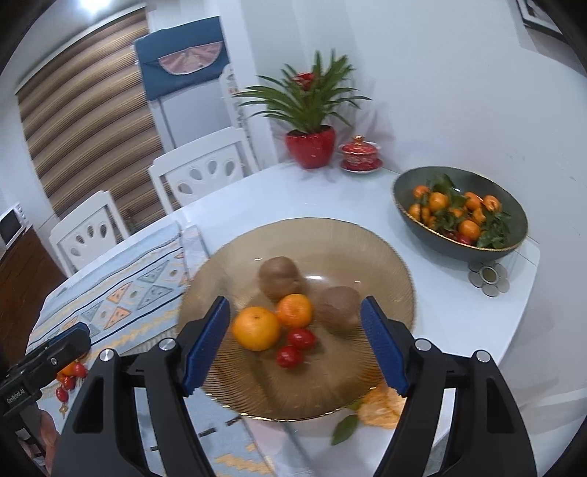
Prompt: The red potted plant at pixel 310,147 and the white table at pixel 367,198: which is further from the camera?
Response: The red potted plant.

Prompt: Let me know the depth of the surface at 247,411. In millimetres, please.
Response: 150 millimetres.

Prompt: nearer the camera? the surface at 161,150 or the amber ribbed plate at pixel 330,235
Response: The amber ribbed plate at pixel 330,235.

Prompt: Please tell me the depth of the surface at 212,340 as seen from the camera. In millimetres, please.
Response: 85 millimetres.

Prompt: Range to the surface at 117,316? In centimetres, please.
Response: 32.0 centimetres.

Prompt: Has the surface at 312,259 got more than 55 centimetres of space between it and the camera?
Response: Nope.

